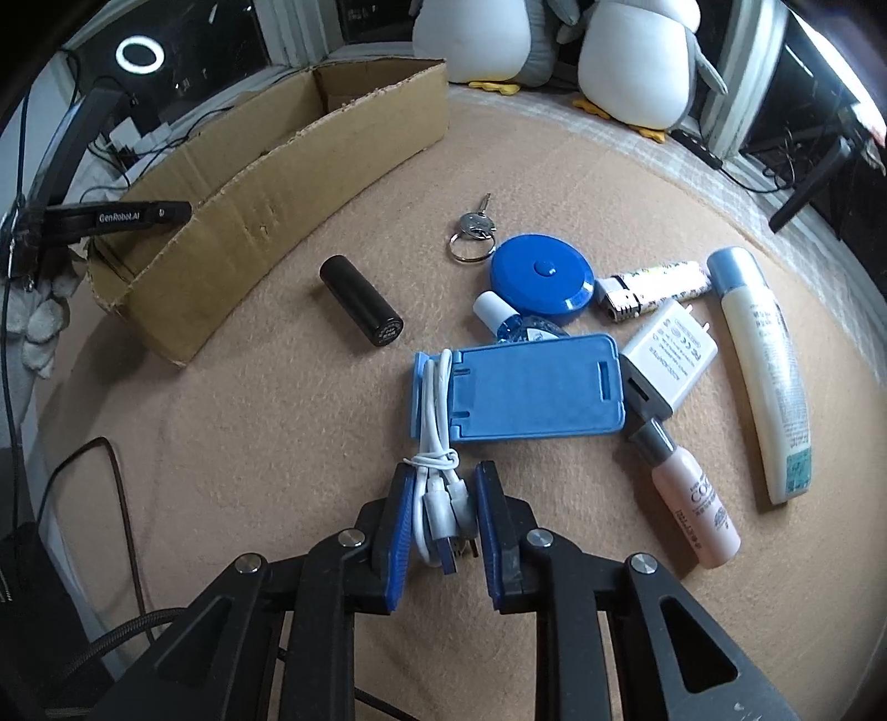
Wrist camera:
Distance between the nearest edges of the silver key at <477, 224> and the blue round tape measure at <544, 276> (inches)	0.7
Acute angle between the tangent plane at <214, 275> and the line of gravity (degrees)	8
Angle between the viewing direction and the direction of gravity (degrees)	26
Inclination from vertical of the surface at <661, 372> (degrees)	88
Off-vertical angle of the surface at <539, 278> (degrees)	88
